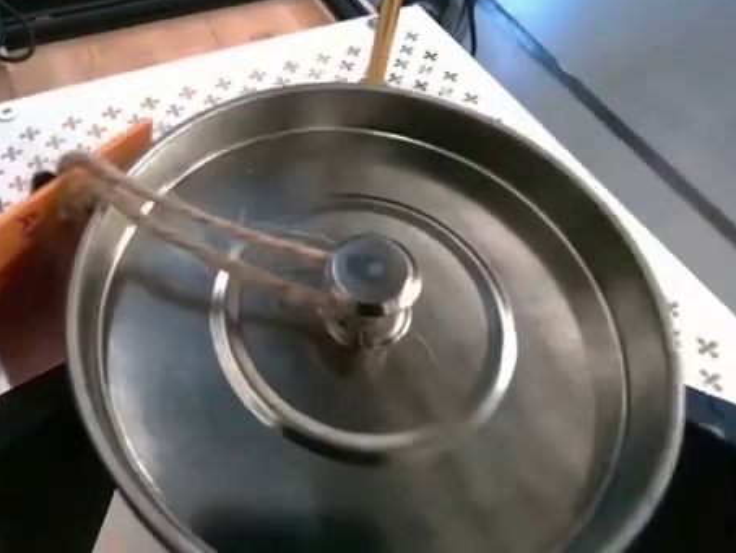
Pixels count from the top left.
fingertips—the gold holder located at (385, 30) distance? (in m) Return JSON.
=> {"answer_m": 0.10}
